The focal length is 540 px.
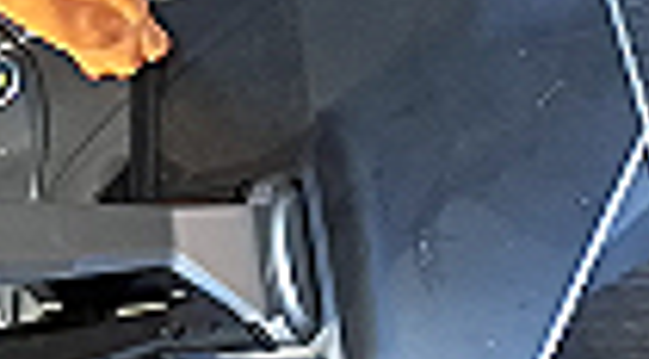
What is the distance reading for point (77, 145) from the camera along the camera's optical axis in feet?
1.768

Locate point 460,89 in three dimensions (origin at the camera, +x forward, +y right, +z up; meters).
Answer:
(0.431, 0.103, 0.069)

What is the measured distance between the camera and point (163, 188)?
523mm

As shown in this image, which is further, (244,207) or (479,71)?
(479,71)

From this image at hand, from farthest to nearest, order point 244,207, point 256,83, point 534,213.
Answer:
1. point 256,83
2. point 534,213
3. point 244,207

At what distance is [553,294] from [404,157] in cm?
13.8

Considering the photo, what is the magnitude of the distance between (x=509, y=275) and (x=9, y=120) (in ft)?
1.764

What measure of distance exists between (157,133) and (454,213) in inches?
12.05

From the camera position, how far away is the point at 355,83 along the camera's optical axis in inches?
18.06

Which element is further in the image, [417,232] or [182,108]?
[182,108]

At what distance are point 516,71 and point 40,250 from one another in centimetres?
35.4

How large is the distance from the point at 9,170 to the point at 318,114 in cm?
36.4

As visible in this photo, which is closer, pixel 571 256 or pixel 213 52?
pixel 571 256

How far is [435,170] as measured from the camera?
42.5 cm

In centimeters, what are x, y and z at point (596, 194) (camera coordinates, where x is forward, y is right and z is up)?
(39.2, 18.2, -1.0)

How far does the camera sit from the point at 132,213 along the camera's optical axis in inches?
9.92

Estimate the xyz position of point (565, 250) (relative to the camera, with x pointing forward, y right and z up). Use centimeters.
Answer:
(39.1, 16.1, -4.8)

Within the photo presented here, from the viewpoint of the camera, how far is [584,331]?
0.669m

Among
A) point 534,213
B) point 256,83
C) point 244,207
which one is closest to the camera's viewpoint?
point 244,207

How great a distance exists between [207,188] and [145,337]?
0.846 feet

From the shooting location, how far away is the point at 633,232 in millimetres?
417

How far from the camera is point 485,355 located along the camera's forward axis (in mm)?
392

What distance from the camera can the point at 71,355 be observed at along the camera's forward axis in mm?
211
